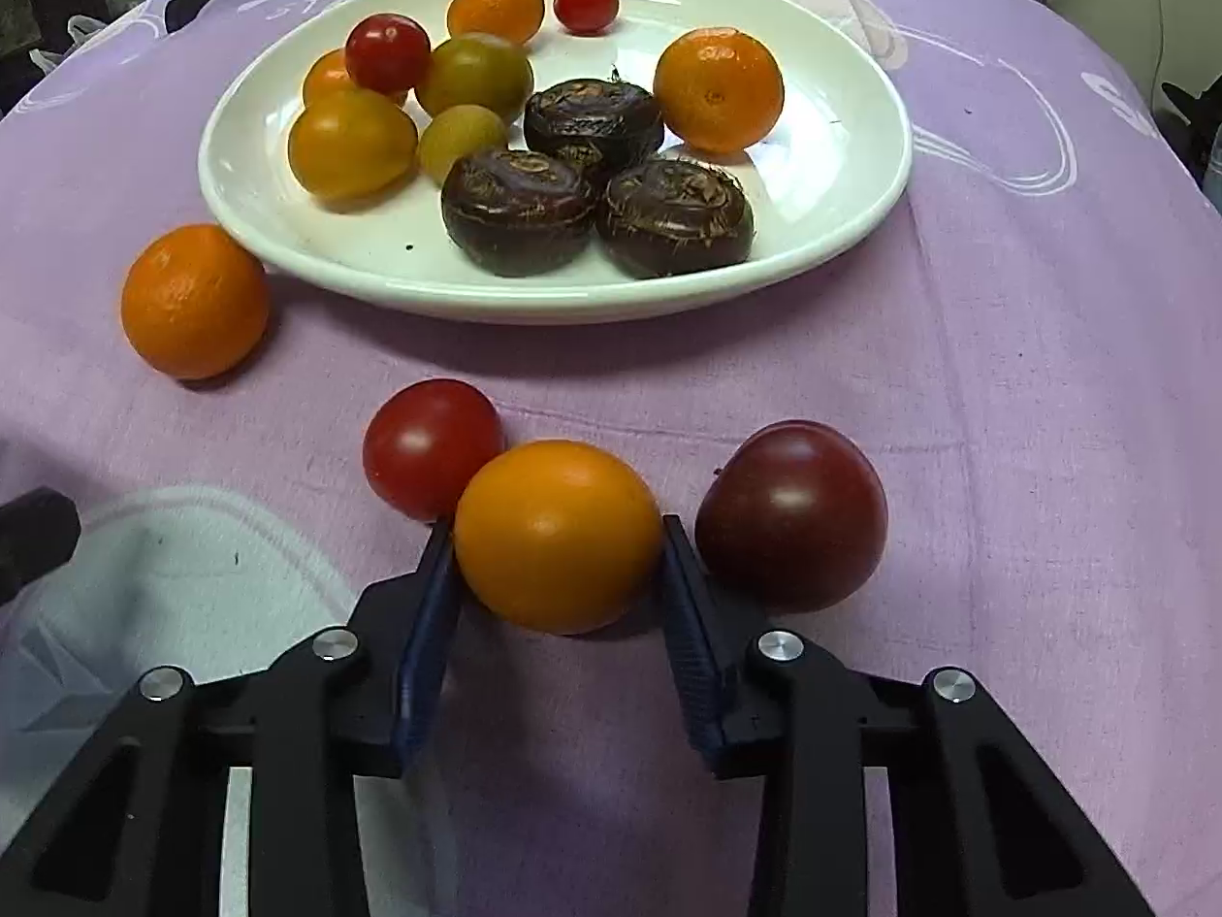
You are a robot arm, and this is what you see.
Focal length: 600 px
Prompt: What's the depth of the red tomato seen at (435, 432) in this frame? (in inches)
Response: 5 inches

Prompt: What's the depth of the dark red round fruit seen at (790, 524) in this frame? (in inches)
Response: 4 inches

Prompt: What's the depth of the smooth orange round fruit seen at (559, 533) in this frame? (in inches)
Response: 4 inches

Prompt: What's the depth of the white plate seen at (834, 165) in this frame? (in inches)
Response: 7 inches

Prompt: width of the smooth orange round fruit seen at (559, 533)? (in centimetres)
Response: 4 centimetres

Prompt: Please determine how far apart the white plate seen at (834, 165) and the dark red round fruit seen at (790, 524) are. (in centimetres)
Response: 14 centimetres

